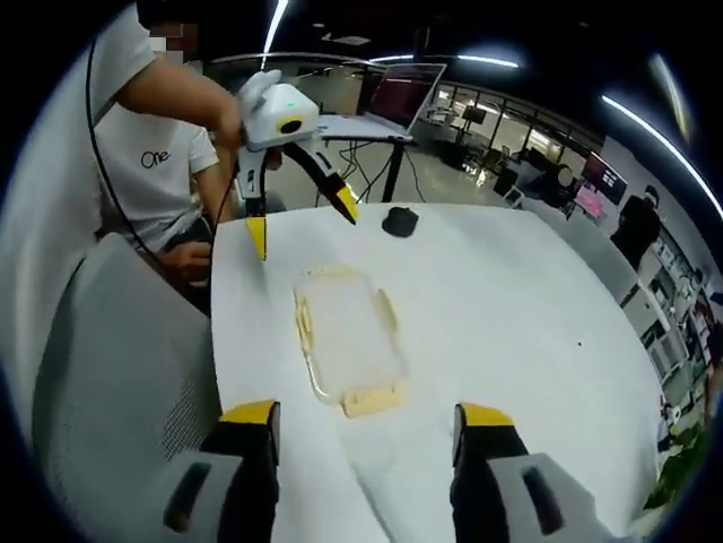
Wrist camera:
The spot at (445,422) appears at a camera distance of 8.5 in.
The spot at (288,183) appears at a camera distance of 82.1 in.
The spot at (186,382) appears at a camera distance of 7.1 in.
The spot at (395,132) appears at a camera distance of 20.7 in.
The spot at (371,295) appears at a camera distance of 12.8 in.
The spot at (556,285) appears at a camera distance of 18.2 in.
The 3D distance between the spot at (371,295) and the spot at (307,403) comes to 6.6 in.
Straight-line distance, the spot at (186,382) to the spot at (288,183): 89.2 in.
